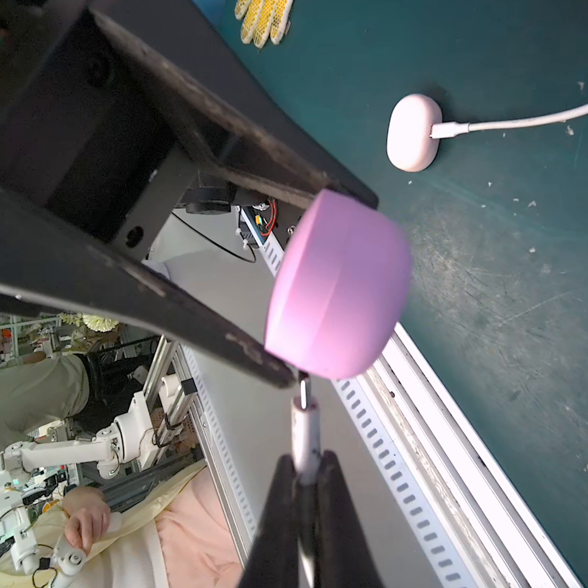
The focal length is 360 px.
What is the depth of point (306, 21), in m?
0.430
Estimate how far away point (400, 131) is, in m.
0.310
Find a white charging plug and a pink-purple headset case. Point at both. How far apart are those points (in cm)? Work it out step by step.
White charging plug: at (306, 426), depth: about 8.7 cm
Pink-purple headset case: at (337, 293), depth: about 7.1 cm
Offset across the image: about 3.1 cm
Depth offset = 8.7 - 7.1 = 1.6 cm
Straight-line distance = sqrt(offset across the image^2 + depth offset^2) = sqrt(3.1^2 + 1.6^2) = 3.5 cm
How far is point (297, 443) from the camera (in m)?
0.089
